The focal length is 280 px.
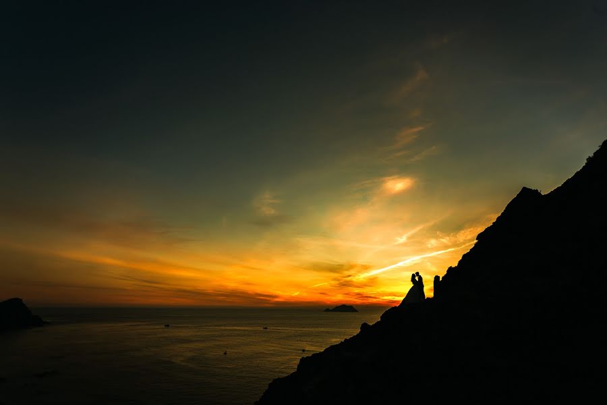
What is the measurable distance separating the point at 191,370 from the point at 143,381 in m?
11.8

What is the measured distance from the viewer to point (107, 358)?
7975 cm

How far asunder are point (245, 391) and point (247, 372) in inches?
589

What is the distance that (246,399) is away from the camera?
162 ft

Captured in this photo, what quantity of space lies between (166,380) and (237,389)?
17095 mm

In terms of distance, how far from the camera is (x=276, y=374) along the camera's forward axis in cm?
6481

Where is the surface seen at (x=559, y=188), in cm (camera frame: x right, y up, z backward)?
(2546, 138, -2825)

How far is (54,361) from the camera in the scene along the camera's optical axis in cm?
7600

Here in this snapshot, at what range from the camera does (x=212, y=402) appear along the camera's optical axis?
4738 cm

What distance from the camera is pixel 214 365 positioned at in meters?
73.8

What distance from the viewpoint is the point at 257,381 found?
59750mm

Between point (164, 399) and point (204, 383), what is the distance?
418 inches

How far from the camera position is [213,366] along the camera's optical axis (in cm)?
7312

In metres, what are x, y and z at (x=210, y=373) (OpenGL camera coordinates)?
(-21.63, -39.58, -65.75)

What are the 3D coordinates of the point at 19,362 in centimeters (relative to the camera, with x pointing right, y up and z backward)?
(-7465, -4198, -7475)

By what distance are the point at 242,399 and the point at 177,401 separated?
10629 millimetres

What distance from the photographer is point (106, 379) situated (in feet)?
196
